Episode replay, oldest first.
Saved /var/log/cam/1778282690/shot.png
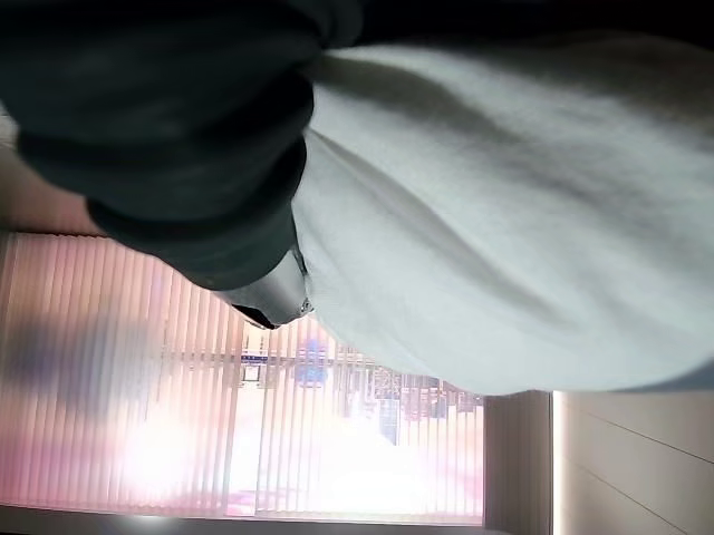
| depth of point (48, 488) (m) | 1.6 |
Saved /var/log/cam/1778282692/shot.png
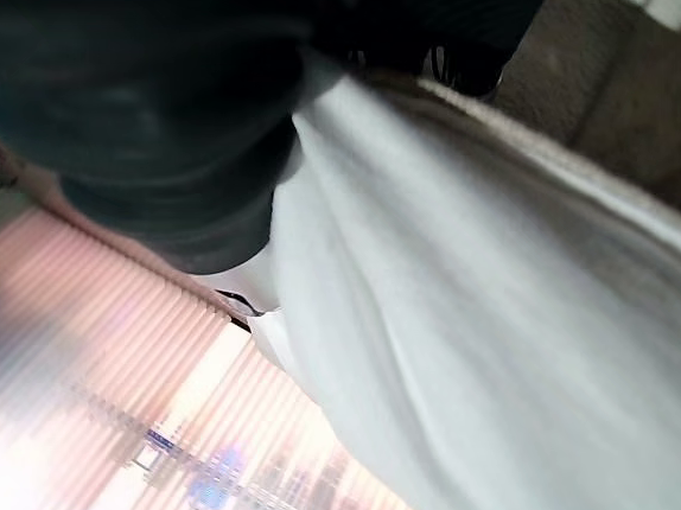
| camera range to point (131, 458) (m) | 1.4 |
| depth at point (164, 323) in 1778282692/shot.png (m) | 1.6 |
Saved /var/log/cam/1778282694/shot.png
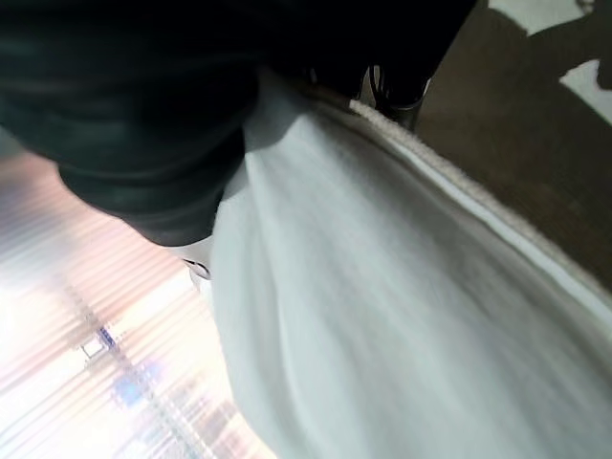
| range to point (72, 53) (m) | 0.1 |
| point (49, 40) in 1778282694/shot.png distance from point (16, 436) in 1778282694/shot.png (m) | 1.7 |
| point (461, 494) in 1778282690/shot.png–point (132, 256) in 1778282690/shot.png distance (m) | 1.9 |
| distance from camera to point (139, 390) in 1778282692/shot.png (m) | 1.5 |
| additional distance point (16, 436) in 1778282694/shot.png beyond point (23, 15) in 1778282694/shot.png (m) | 1.1 |
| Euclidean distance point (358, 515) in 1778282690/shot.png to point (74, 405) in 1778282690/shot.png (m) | 1.4 |
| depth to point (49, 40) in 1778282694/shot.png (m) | 0.1 |
